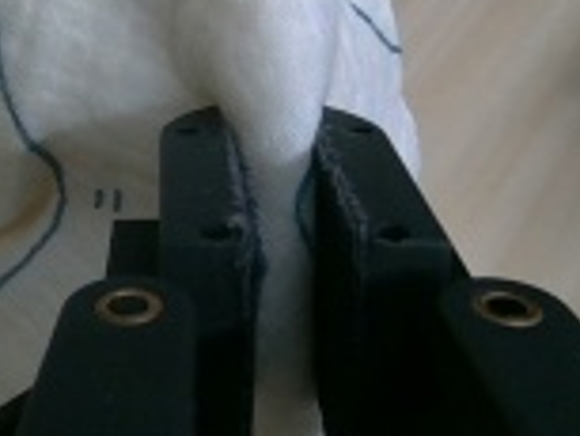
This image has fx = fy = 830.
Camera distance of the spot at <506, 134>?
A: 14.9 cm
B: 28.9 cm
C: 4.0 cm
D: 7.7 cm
B: 28.9 cm
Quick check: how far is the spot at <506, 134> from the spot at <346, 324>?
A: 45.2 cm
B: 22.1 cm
B: 22.1 cm
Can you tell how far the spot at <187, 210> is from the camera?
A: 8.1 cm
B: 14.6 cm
A: 8.1 cm
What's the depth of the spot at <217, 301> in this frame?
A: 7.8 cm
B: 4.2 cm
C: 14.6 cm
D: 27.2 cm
A: 7.8 cm
